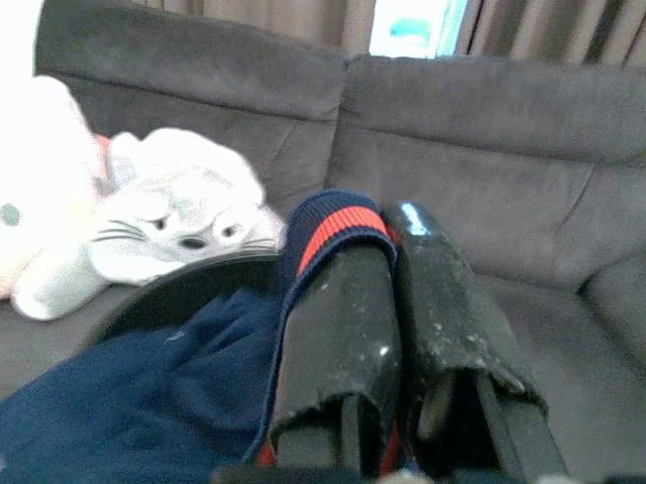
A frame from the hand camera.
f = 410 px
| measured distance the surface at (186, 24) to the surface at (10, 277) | 69.3 cm |
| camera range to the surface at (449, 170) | 94.7 cm |
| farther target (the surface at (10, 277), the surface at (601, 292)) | the surface at (601, 292) |
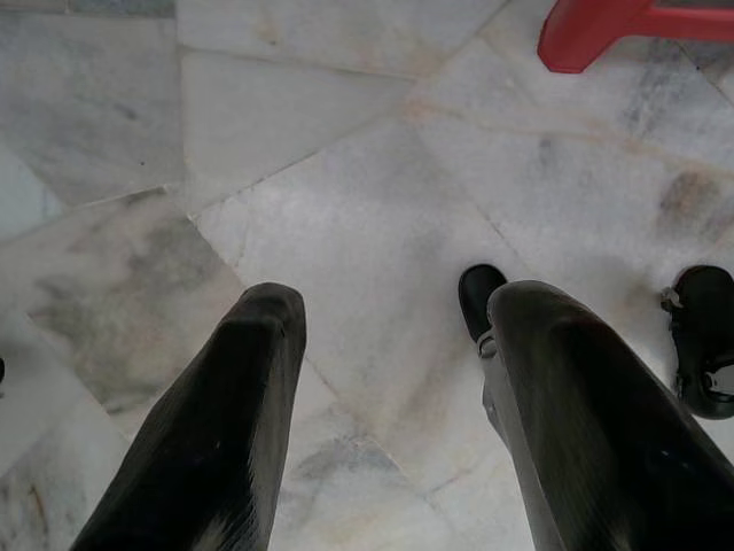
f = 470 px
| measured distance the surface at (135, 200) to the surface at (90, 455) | 41.0 cm |
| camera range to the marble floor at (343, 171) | 65.0 cm |
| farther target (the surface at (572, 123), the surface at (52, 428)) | the surface at (52, 428) |
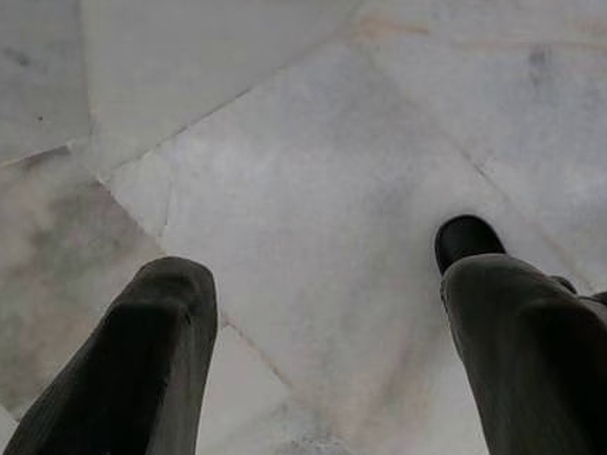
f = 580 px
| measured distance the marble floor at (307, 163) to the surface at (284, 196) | 4.6 cm |
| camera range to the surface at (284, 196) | 66.9 cm |
